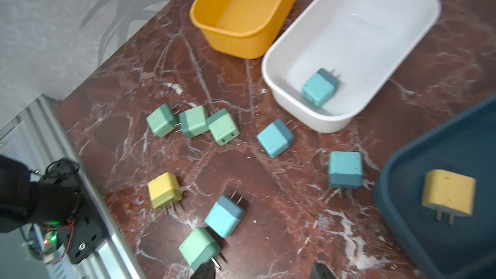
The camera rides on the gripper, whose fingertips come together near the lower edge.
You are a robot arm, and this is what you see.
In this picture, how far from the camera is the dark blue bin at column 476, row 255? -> About 22.5 centimeters.
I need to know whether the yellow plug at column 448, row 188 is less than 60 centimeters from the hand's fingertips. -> yep
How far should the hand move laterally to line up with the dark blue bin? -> 25.8 centimeters to the right.
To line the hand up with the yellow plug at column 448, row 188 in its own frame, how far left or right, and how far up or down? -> 22.5 centimeters to the right / 3.8 centimeters down.
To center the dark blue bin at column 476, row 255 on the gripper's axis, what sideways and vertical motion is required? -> 25.8 centimeters to the right / 10.4 centimeters down.
